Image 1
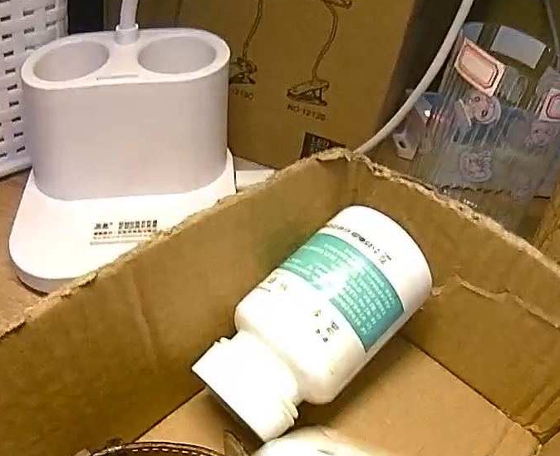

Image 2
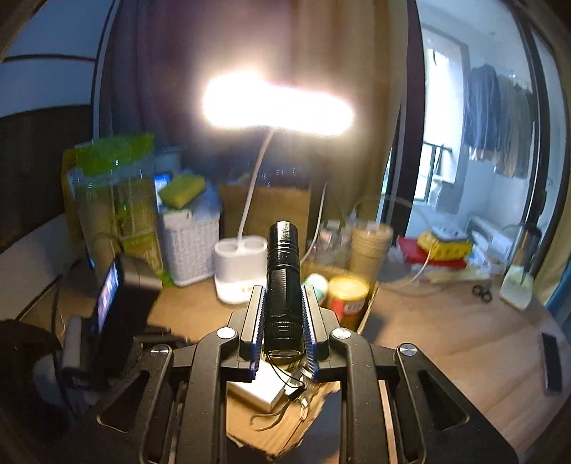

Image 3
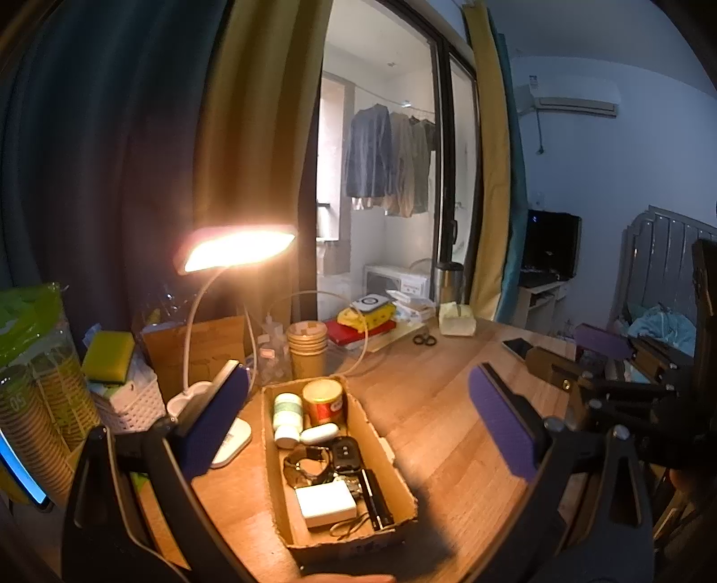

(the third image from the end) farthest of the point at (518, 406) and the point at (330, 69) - The point at (330, 69).
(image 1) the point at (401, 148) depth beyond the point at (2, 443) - 5.1 inches.
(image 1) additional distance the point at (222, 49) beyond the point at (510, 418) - 1.8 inches.
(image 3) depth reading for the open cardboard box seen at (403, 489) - 8.3 inches.
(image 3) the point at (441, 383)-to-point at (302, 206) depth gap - 7.6 inches.
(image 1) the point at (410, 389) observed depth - 7.0 inches.
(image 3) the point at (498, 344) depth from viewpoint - 24.7 inches.
